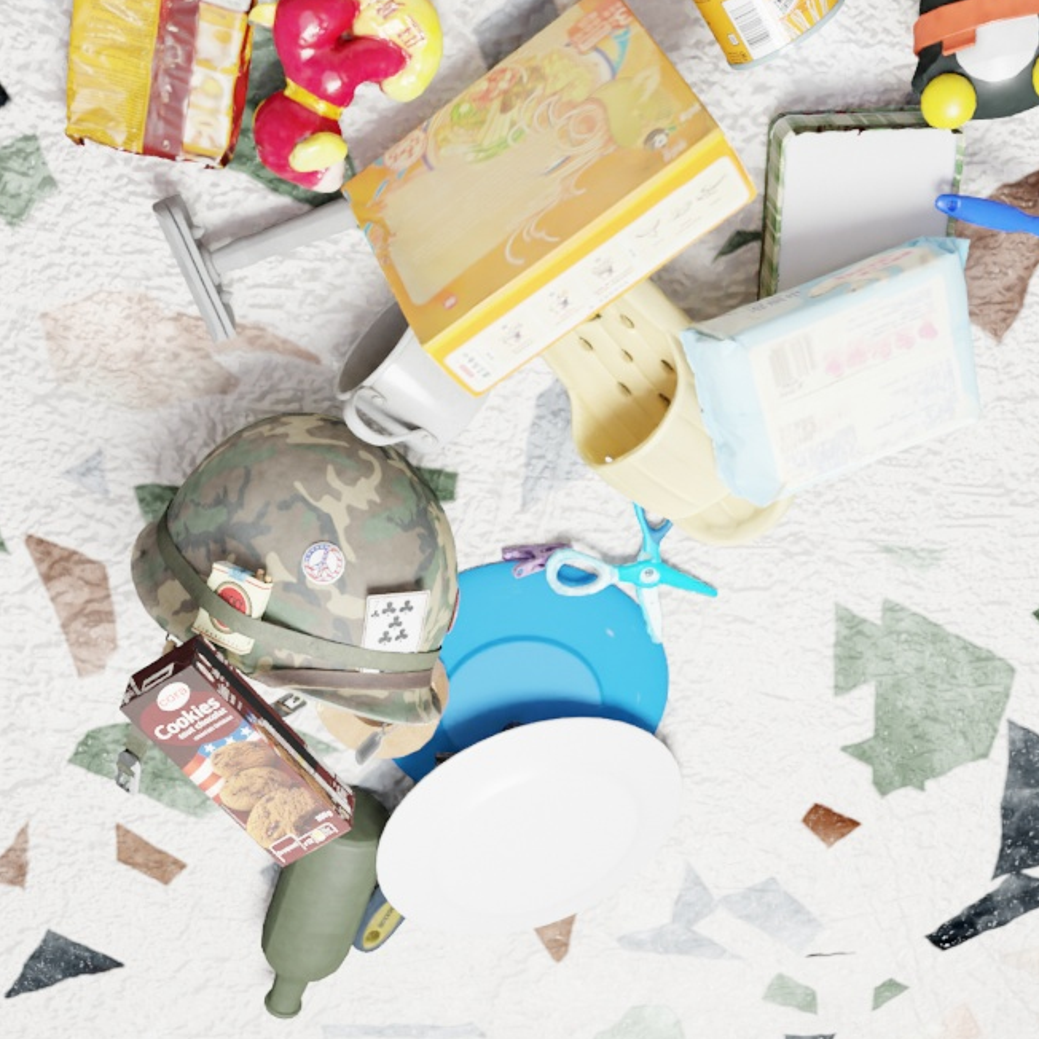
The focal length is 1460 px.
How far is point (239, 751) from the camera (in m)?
0.81
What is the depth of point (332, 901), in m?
1.10
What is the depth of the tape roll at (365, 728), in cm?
104.6
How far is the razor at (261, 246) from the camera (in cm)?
88.4
